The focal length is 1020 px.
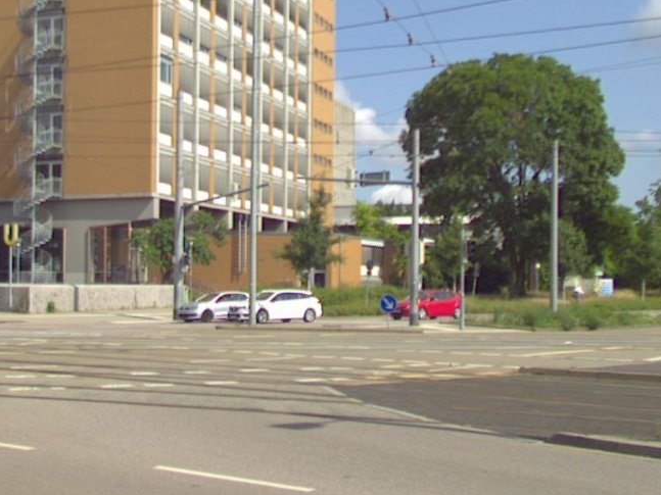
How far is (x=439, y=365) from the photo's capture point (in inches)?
826

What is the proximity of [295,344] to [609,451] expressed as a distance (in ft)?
59.8

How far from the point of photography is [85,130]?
7393 centimetres

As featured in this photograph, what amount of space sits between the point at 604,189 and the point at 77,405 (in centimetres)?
7446

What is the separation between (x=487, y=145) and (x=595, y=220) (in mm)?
10418

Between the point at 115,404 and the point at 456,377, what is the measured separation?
23.9ft

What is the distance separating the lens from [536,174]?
78820 millimetres

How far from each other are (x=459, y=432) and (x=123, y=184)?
2524 inches

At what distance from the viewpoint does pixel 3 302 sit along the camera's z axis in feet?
164

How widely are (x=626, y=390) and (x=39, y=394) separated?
9.17 metres

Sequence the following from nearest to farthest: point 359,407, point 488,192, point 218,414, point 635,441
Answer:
point 635,441, point 218,414, point 359,407, point 488,192

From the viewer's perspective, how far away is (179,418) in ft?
38.7

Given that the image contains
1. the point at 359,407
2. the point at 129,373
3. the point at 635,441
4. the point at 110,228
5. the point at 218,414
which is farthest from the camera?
the point at 110,228

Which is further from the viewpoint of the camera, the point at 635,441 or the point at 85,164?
the point at 85,164

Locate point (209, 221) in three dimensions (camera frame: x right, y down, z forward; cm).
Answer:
(-876, -180, 7299)

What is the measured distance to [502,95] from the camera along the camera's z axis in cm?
8292

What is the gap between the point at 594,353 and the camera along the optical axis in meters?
25.8

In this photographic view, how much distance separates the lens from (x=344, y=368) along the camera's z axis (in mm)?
20149

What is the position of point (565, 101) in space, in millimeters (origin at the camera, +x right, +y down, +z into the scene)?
(17091, -10575, 80233)

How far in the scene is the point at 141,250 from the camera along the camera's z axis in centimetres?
7645

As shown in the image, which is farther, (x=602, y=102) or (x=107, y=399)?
(x=602, y=102)

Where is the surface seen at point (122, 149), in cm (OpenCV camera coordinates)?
(-1522, -697, 7302)

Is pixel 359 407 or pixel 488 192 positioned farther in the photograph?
pixel 488 192
